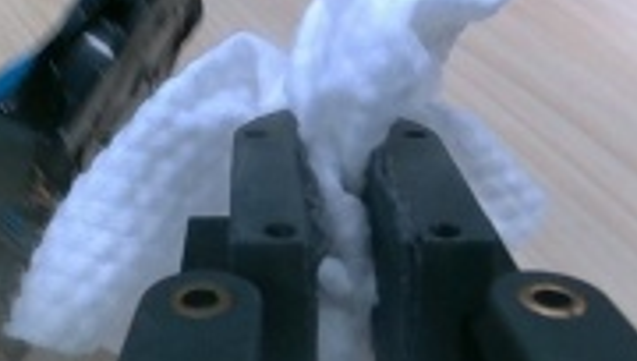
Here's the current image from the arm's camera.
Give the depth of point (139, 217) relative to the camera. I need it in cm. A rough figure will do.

About 11 cm.

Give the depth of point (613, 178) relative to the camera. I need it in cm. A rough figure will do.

About 28 cm.

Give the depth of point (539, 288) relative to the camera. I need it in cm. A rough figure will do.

About 7 cm.

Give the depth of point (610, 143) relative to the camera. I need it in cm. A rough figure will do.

About 29 cm.

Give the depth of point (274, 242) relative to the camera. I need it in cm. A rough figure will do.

About 7 cm.

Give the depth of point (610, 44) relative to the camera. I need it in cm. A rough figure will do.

About 32 cm.

